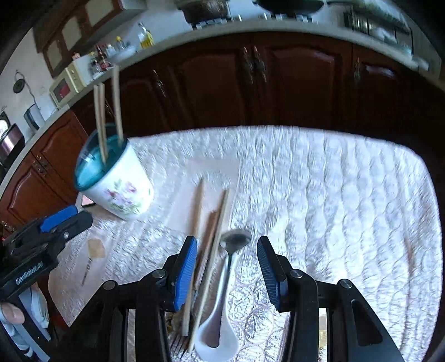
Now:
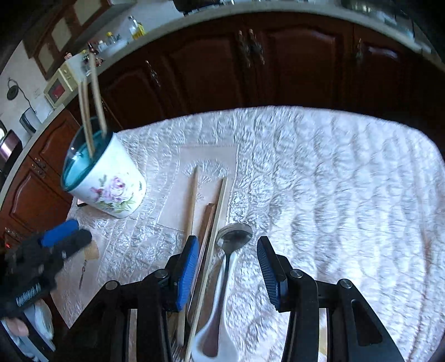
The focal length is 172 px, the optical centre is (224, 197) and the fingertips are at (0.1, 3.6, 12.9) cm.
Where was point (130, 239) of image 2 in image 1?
[138, 240]
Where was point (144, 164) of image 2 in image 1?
[152, 171]
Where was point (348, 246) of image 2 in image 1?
[335, 249]
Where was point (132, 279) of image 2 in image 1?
[138, 277]
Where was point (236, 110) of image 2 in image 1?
[239, 128]
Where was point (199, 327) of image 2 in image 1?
[203, 319]
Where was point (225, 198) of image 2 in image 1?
[228, 206]
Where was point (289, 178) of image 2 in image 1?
[284, 191]
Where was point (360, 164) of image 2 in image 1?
[347, 179]
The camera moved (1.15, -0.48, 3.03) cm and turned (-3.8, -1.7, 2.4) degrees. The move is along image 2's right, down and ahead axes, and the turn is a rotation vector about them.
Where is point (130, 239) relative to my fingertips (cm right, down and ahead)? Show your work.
In image 1: (138, 240)
Lens distortion: too large to triangulate
Estimated depth: about 22.5 cm
Right of the camera: about -14.0 cm
Down from the camera: about 6.3 cm
Offset = (right, down, depth) - fingertips = (-14.0, 6.3, 22.5) - (0.1, 3.6, 12.9) = (-14.1, 2.7, 9.6) cm
Is that point where the fingertips would close? no
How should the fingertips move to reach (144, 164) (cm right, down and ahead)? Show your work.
In image 1: (152, 171)
Lens distortion: too large to triangulate
Estimated depth: about 29.3 cm
Right of the camera: about -14.9 cm
Down from the camera: about -6.3 cm
Offset = (right, down, depth) - fingertips = (-14.9, -6.3, 29.3) - (0.1, 3.6, 12.9) = (-15.0, -9.9, 16.4) cm
Is that point where the fingertips would close? no
